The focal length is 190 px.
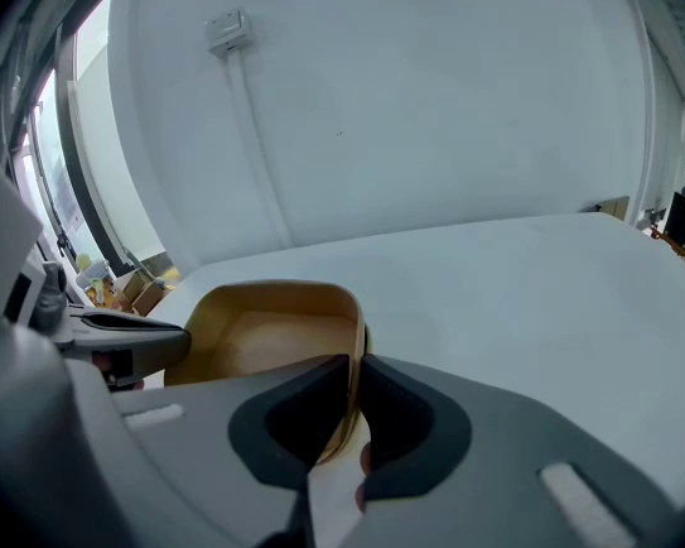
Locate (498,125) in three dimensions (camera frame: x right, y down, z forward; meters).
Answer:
(0.337, -0.323, 0.265)

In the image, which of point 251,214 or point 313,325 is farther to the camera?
point 251,214

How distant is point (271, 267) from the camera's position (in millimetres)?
366

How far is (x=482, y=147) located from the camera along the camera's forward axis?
0.298 meters

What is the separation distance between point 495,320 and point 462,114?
398mm

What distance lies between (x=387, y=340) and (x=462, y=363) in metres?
0.075

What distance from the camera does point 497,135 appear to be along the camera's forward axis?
27.8 cm

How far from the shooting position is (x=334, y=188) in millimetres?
382

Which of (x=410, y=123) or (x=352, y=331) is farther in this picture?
(x=410, y=123)

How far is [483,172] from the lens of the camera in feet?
1.076

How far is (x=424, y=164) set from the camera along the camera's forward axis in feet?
1.107

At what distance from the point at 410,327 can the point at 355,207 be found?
0.296 meters

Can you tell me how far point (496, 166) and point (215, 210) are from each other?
2.229 ft

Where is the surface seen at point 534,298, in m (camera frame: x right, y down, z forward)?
(0.223, 0.032, 0.161)

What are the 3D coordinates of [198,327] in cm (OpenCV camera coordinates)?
(-14.2, 5.4, 16.3)

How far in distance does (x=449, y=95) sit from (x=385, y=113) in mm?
142

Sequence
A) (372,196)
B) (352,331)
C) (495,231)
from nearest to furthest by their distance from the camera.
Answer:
(352,331), (495,231), (372,196)

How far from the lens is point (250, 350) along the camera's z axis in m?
0.165

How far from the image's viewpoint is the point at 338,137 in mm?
323

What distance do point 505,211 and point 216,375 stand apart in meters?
0.633

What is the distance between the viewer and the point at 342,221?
422 mm

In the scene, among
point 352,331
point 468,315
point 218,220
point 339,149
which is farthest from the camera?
point 218,220

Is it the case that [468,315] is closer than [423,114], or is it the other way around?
[468,315]
